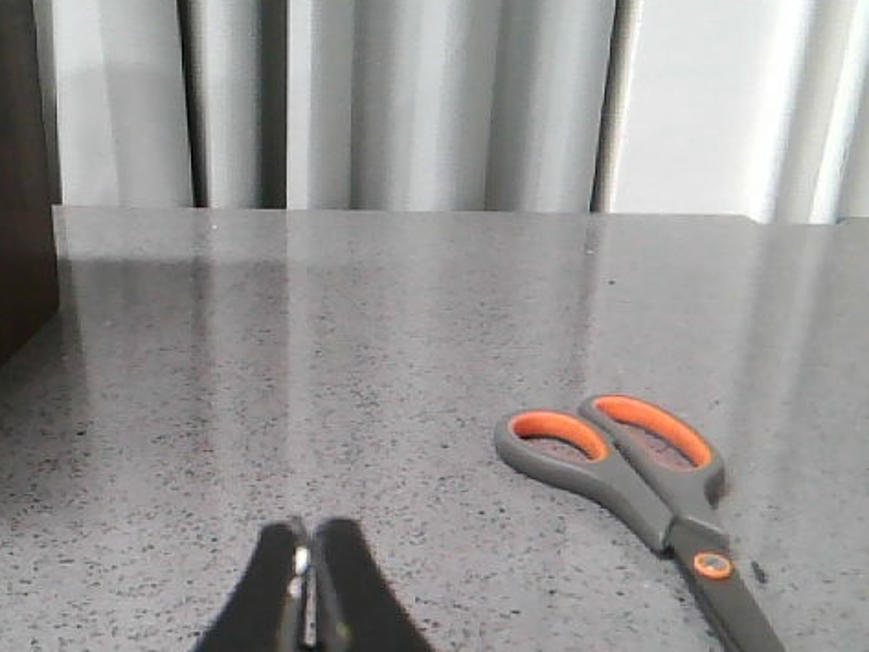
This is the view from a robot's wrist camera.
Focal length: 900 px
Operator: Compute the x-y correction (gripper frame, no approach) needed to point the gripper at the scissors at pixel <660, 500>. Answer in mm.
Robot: Right 118 millimetres, then down 87 millimetres.
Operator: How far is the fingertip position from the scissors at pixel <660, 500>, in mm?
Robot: 221 millimetres.
